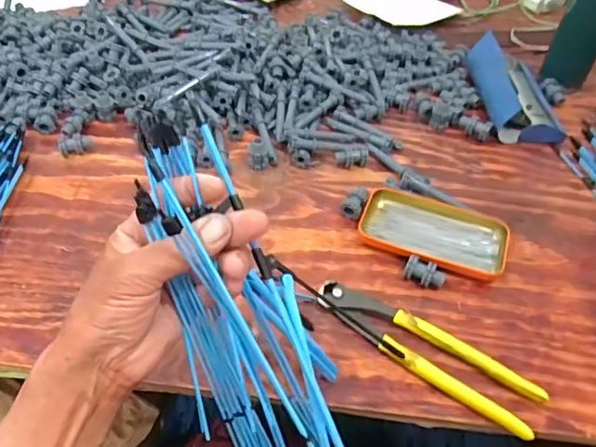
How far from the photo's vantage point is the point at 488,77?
0.723 meters

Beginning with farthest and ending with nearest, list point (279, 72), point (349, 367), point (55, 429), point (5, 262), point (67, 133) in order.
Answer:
point (279, 72)
point (67, 133)
point (5, 262)
point (349, 367)
point (55, 429)

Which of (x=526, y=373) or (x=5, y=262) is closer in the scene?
(x=526, y=373)

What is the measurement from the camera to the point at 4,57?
71.8cm

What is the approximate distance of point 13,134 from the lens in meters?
0.614

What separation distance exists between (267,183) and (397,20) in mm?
399

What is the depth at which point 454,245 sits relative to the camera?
560mm

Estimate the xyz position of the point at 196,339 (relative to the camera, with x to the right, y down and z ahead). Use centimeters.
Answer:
(-6.9, 7.8, 34.9)

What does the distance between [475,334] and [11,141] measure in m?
0.558

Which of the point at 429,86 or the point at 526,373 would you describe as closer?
the point at 526,373

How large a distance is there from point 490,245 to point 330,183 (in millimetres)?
187

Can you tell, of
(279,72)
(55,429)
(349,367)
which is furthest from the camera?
(279,72)

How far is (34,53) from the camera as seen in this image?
72.6cm

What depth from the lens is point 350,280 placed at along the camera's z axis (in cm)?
52.1

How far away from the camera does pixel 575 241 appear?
0.581 m

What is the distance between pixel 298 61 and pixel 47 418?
58.4 cm

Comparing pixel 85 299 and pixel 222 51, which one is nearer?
pixel 85 299

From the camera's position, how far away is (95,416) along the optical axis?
0.301m

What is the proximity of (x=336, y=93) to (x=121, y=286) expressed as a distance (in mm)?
486

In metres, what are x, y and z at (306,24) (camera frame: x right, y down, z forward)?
(0.013, -0.316, 0.833)

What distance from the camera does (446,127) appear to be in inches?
27.33

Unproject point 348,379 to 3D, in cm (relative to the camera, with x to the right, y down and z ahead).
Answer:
(4.3, 13.6, 45.9)

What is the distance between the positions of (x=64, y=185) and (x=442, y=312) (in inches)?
17.40
